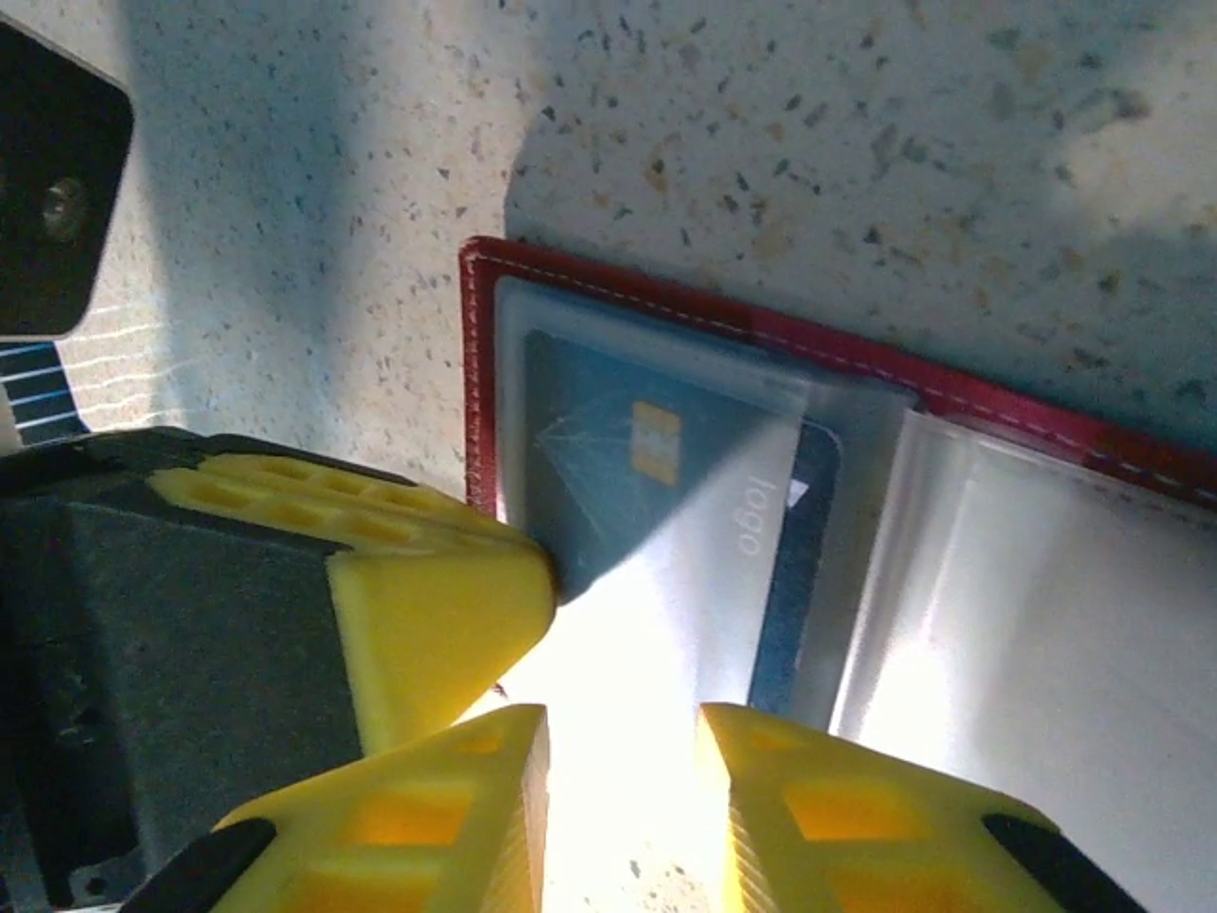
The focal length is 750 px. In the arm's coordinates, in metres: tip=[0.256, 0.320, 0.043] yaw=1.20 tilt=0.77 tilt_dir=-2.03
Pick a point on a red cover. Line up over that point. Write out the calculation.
Red cover: pixel (961, 398)
Spot straight below the gripper: (736, 653)
Gap right in the image ≈ 0.023 m
Gap up in the image ≈ 0.042 m
Image right, in the arm's axes = (cos(yaw), sin(yaw)) = (cos(1.20), sin(1.20)) = (0.362, 0.932)
Image up, in the arm's axes = (-sin(yaw), cos(yaw)) = (-0.932, 0.362)
Move = gap right × image right + gap up × image up = 0.023 × (0.362, 0.932) + 0.042 × (-0.932, 0.362) = (-0.031, 0.037) m
Goal = tip + move = (0.256, 0.320) + (-0.031, 0.037) = (0.225, 0.357) m
Length of the move = √((-0.031)² + 0.037²) = 0.048 m
Lined up before the move (within 0.02 m)? 0.048 ≥ 0.02, so no
